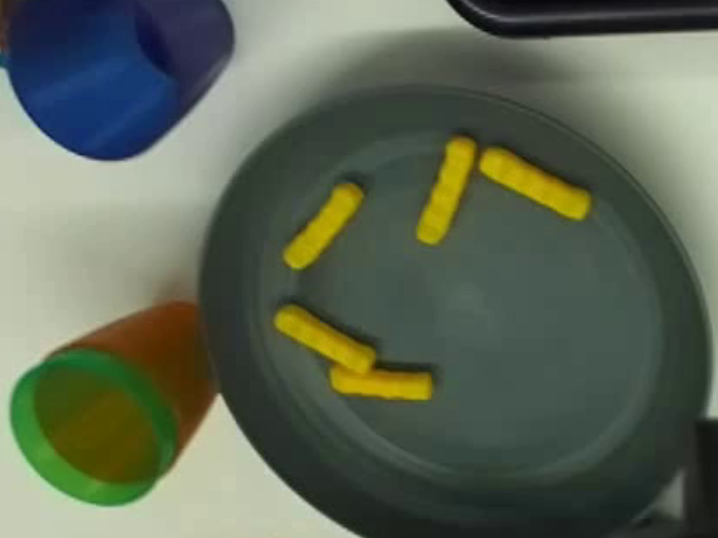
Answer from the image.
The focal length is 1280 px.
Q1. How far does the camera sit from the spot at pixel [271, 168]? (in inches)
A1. Estimated at 24.0in.

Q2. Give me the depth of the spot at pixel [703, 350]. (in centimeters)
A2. 55.7cm or so.

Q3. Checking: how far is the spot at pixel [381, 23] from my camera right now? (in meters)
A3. About 0.589m from the camera.

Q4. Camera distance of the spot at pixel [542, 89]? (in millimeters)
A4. Around 571mm.

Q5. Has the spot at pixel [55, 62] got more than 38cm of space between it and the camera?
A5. Yep

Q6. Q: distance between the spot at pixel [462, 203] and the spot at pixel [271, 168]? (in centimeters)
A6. Approximately 8.8cm.

